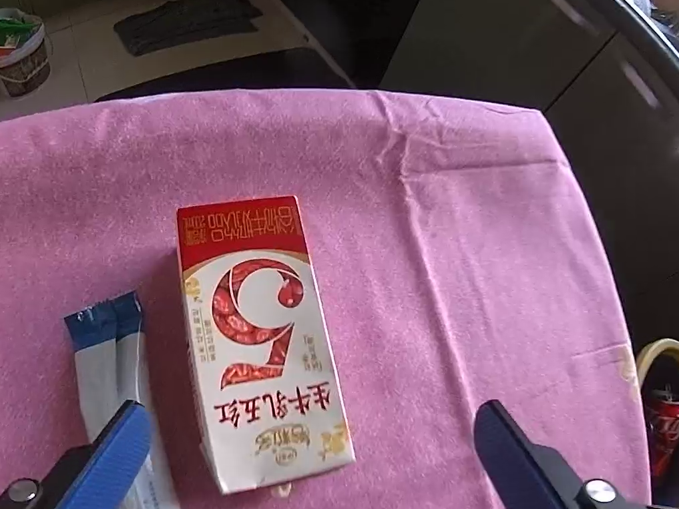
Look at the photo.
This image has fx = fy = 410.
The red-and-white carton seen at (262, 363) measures 5.1 cm across.
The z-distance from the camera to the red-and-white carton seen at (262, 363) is 14.7 cm.
